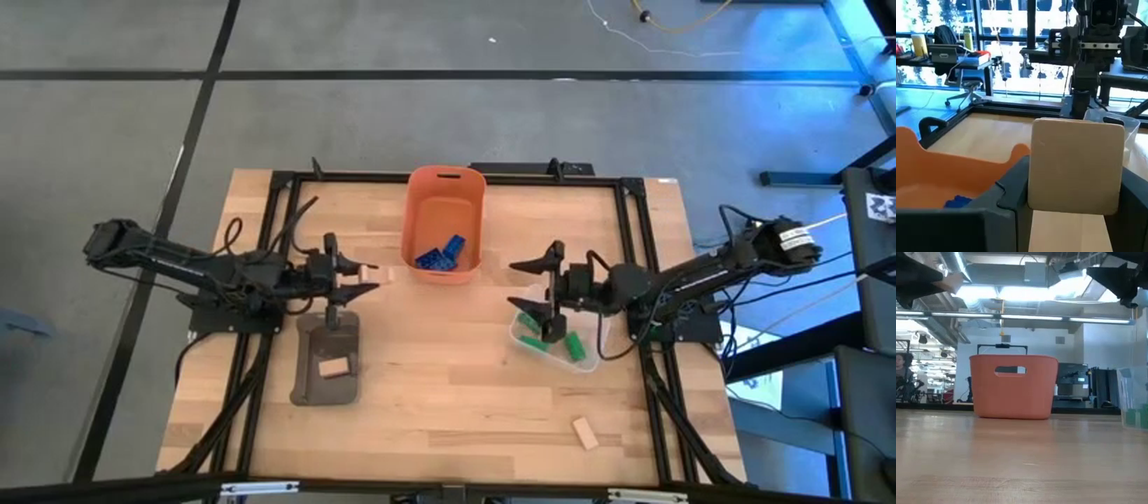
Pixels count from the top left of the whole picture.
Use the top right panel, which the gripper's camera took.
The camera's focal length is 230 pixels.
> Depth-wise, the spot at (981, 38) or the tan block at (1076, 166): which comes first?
the tan block at (1076, 166)
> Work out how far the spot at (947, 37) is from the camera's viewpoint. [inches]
approx. 109.3 in
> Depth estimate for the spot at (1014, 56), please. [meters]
approx. 3.303 m
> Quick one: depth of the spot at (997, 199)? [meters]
approx. 0.066 m
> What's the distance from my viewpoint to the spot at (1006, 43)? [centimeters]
approx. 327.7 cm
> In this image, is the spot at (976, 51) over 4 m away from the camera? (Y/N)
N
